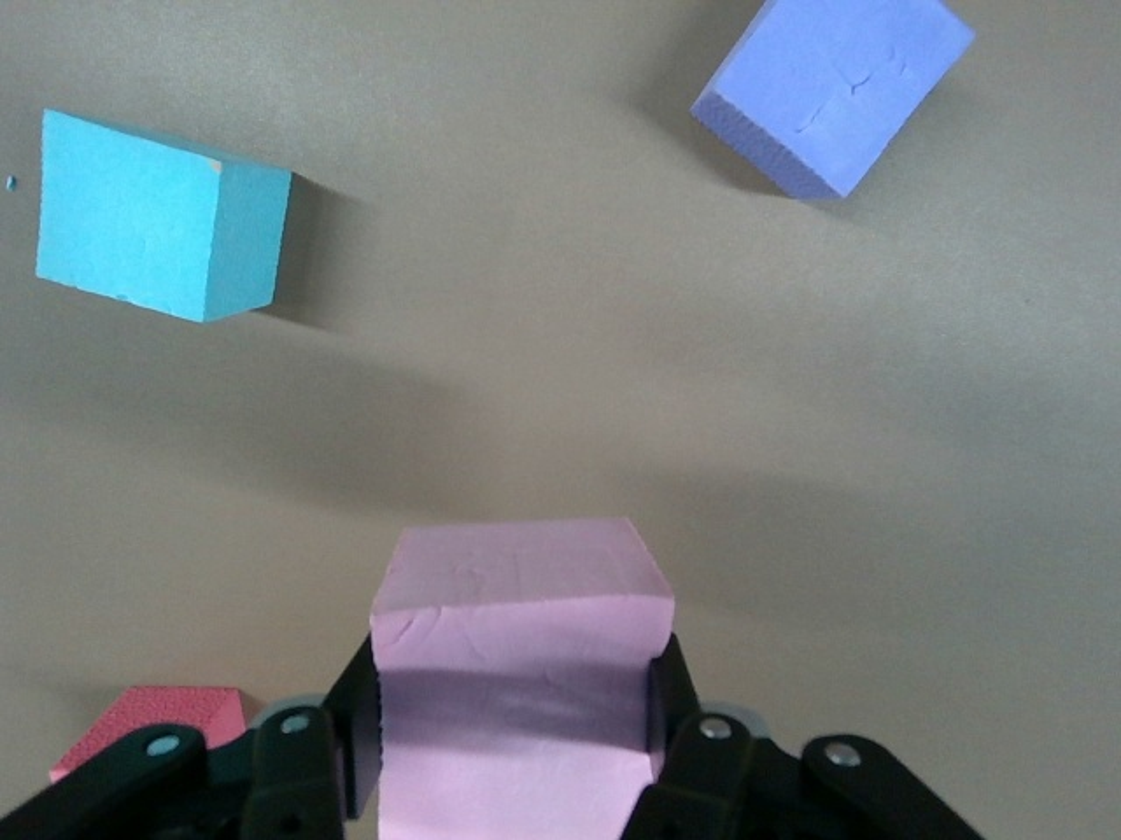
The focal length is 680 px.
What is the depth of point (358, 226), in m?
0.294
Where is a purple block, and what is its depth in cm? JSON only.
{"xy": [834, 90], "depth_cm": 22.2}
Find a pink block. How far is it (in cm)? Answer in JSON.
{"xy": [521, 674], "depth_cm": 13.7}
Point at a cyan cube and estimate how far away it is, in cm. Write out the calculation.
Pixel: (162, 214)
Endpoints: (133, 302), (173, 148)
Apparent span = sqrt((173 - 133)^2 + (302 - 148)^2) = 159 px
Actual span: about 5.7 cm
Distance = focal length * actual span / apparent span = 680 * 5.7 / 159 = 24.4 cm
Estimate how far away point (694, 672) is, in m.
0.360
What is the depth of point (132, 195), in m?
0.236
